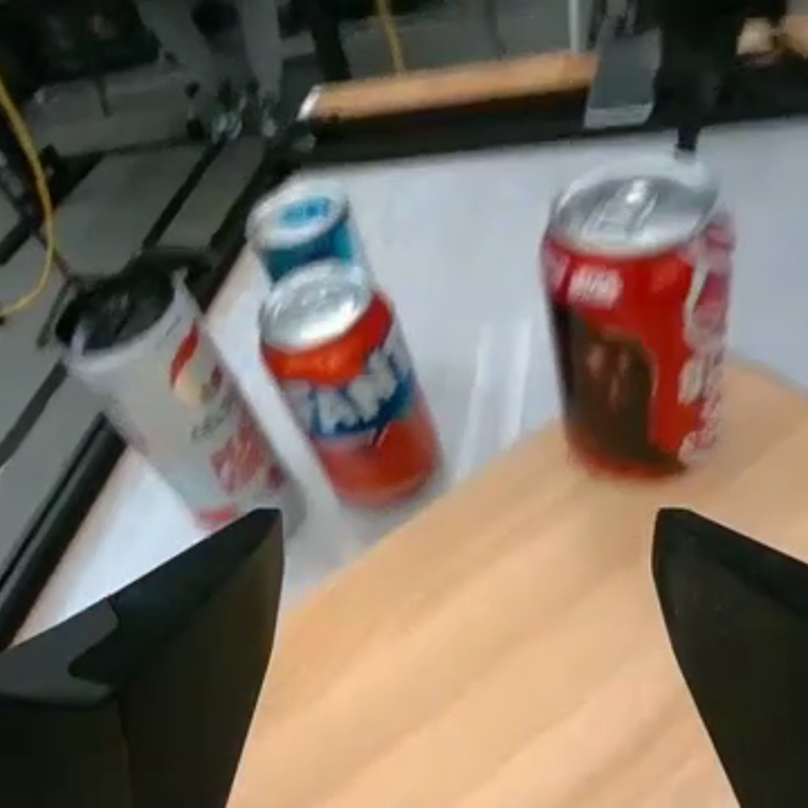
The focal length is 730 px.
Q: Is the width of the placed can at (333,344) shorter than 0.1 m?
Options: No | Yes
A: Yes
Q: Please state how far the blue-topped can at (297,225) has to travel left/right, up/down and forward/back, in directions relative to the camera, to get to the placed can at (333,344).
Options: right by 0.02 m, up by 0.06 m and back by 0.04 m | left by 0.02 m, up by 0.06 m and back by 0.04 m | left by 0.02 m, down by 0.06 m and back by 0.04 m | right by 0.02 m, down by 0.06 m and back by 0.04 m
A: right by 0.02 m, down by 0.06 m and back by 0.04 m
